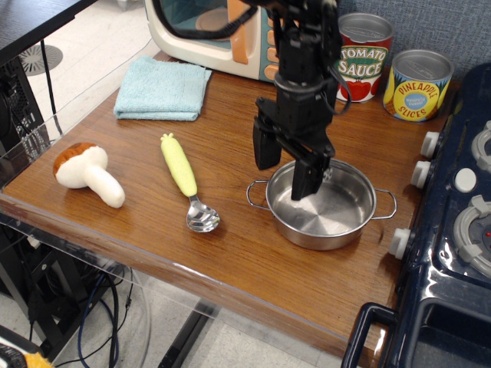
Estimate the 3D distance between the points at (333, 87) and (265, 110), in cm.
6.8
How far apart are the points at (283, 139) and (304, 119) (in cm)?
3.8
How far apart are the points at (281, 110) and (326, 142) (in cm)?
4.7
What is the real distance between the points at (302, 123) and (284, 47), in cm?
6.8
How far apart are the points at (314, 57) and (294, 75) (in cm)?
2.2
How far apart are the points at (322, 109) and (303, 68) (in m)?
0.050
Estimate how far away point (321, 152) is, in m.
0.385
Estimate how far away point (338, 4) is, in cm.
34.4
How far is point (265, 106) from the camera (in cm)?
43.6
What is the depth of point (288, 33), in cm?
36.9
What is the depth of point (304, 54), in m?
0.359
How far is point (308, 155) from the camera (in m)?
0.408
